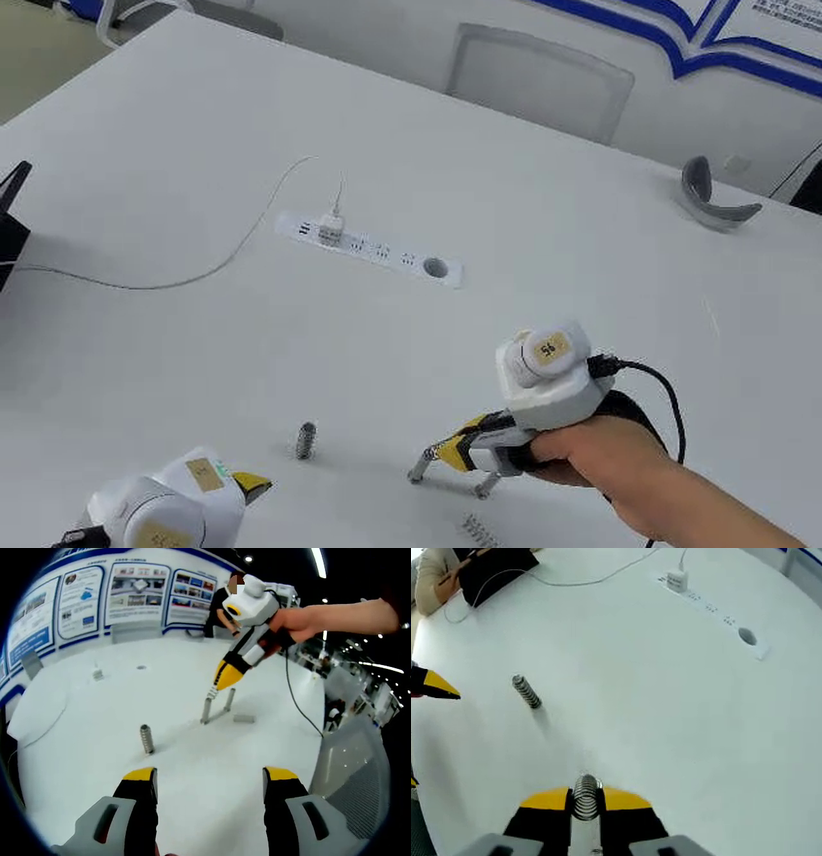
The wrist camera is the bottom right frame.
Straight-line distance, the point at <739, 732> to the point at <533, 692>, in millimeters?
254
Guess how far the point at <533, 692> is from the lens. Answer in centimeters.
22.2
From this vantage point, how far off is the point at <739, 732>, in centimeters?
21.9
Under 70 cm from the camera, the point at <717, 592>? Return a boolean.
true
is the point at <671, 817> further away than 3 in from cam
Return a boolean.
true
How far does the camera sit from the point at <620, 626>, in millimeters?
303
